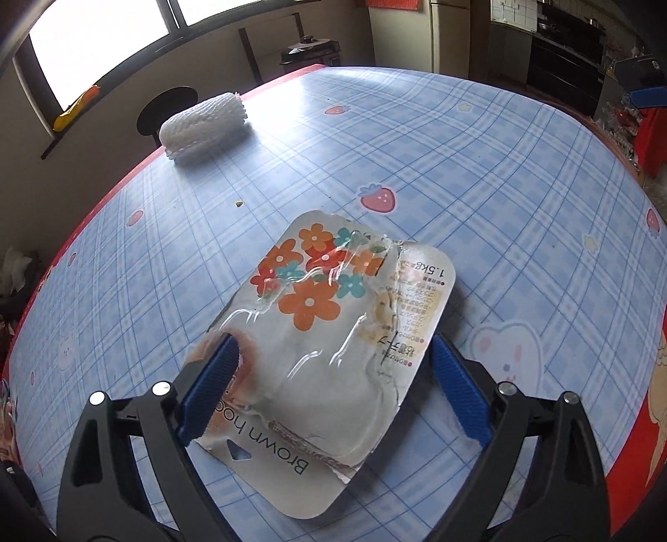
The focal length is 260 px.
Please report the distance between the lens and pixel [164, 385]. Tell me briefly. -> The z-distance from the camera to pixel [164, 385] is 0.065 meters.
the depth at pixel [229, 222]? Tell me briefly. -> From where the picture was taken, pixel [229, 222] is about 0.189 meters away.
Tell me if pixel [424, 291] is beyond 0.06 meters from the camera. (yes/no) -> Yes
Is the camera closer to pixel [450, 284] than to pixel [482, 151]? (yes/no) -> Yes
How far off is pixel [298, 352] from pixel [229, 222]? Tell me briefly. -> The real-world distance between pixel [229, 222] and pixel [298, 352] is approximately 0.130 meters.
What's the z-distance of pixel [334, 371] from the camera? Tell me briefly. -> The depth of pixel [334, 371] is 0.098 meters.
What's the spatial distance between pixel [482, 151] and pixel [164, 385]? Tell me briefly. -> The Euclidean distance from pixel [482, 151] to pixel [164, 385] measures 0.265 meters.
Give me the depth of pixel [298, 352]. Tell me briefly. -> From the viewpoint of this photo, pixel [298, 352] is 0.105 meters away.
